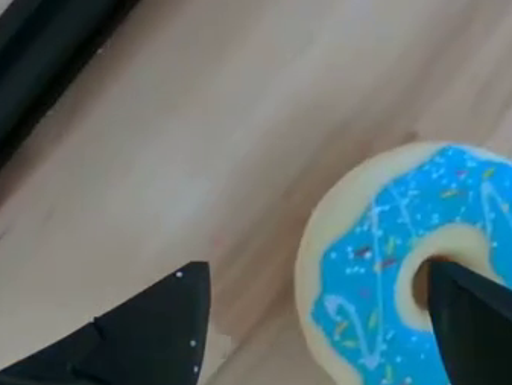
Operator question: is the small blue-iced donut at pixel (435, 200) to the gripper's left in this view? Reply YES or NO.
NO.
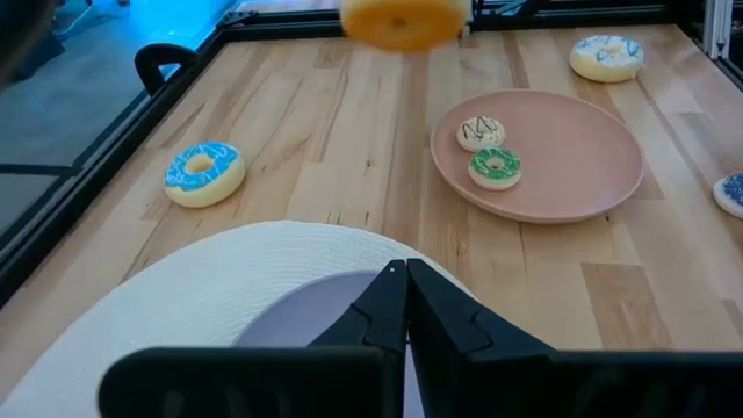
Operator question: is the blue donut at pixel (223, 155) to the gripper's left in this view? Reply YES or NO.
YES.
